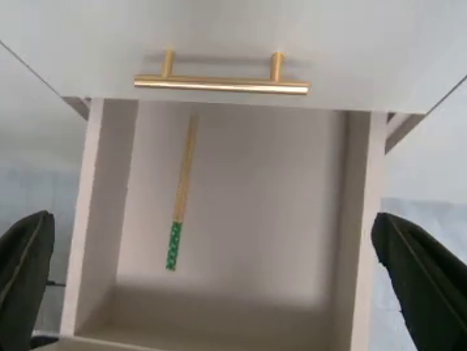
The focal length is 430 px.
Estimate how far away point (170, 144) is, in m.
0.657
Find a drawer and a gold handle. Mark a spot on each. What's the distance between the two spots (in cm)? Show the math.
Drawer: pixel (236, 328), depth ≈ 61.9 cm
Gold handle: pixel (208, 84), depth ≈ 34.1 cm
Offset in the image plane ≈ 26.4 cm
Depth offset = 61.9 - 34.1 = 27.8 cm
Total distance = sqrt(offset in the image plane^2 + depth offset^2) = sqrt(26.4^2 + 27.8^2) = 38.3 cm
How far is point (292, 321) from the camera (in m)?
0.605
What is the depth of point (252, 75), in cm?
35.5
